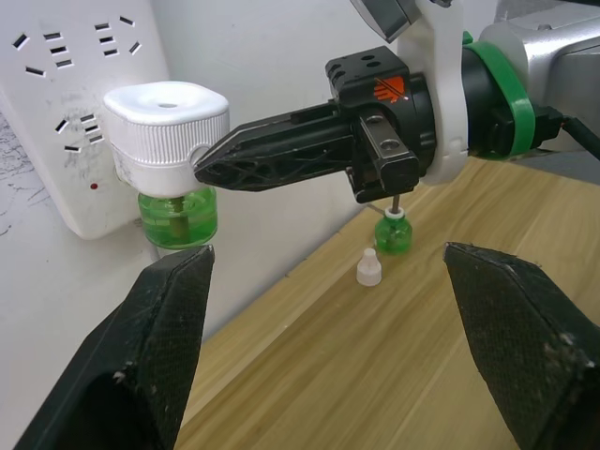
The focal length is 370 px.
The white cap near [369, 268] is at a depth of 418mm.
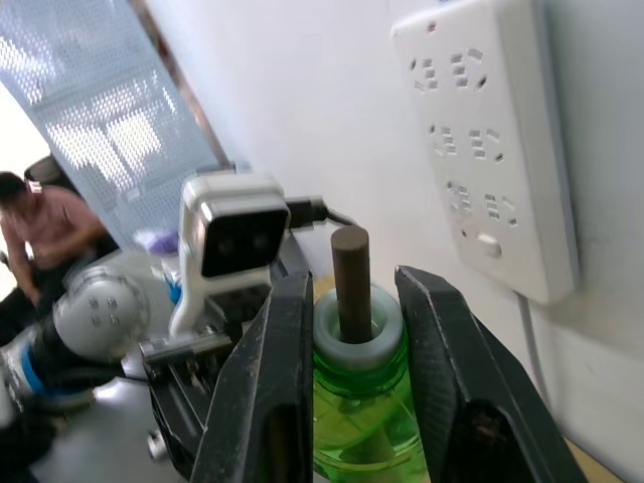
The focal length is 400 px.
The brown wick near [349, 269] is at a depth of 78mm.
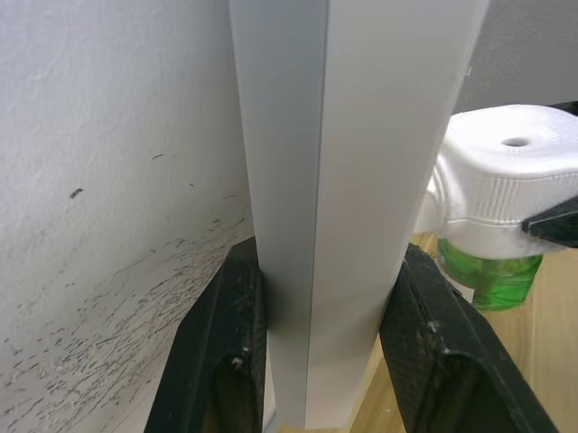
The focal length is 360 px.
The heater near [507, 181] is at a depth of 94mm.
